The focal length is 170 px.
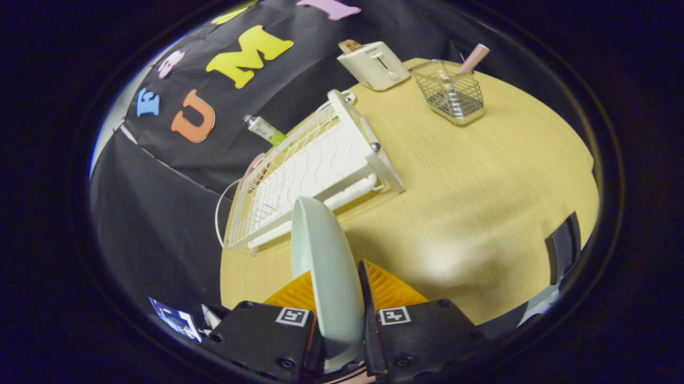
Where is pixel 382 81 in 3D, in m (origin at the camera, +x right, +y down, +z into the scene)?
(0.091, -0.336, 0.336)

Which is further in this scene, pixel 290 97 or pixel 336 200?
pixel 290 97

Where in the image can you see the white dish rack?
(315,170)

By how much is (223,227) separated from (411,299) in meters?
1.099

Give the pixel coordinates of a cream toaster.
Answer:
[374, 65]

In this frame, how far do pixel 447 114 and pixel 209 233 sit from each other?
1.156 metres

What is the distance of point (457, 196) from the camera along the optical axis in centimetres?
15.1

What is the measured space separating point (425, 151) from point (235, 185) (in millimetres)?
1079

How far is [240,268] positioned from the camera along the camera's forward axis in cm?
40.7

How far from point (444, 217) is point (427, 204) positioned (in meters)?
0.027

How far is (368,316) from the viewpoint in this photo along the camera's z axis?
0.226 ft

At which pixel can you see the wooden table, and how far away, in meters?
(481, 202), 0.129 meters

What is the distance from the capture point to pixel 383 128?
28.7cm

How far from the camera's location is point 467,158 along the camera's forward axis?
159mm

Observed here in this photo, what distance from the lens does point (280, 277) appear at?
0.883ft

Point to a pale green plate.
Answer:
(327,261)

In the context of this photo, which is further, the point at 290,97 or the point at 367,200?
the point at 290,97

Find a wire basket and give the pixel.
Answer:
(453, 96)

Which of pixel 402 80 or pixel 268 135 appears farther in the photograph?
pixel 268 135

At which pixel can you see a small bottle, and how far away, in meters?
[265, 130], 0.485 meters

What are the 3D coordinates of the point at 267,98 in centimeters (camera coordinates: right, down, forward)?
(-34.2, -48.1, 56.4)

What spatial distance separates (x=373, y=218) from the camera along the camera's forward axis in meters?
0.206

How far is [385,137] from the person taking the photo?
0.892ft
